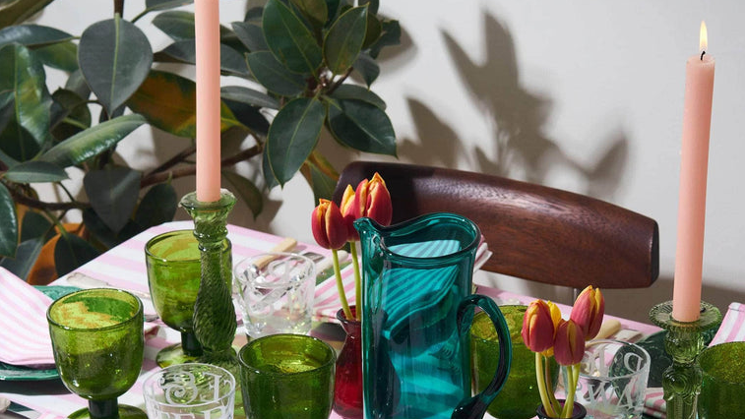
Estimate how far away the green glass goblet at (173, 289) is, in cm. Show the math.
Edge pixels: (169, 231), (184, 361)
Actual size ≈ 14.2 cm
Apparent size = √((184 - 169)² + (361 - 231)²) = 131 px
Focal length ≈ 1280 px
Depth = focal length · actual size / apparent size = 1280 · 14.2 / 131 = 138.7 cm
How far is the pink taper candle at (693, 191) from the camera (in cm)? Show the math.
Edge pixels: (702, 22), (685, 323)
Actual size ≈ 24.1 cm
Apparent size = √((702 - 685)² + (323 - 22)²) = 301 px
Depth = focal length · actual size / apparent size = 1280 · 24.1 / 301 = 102.5 cm
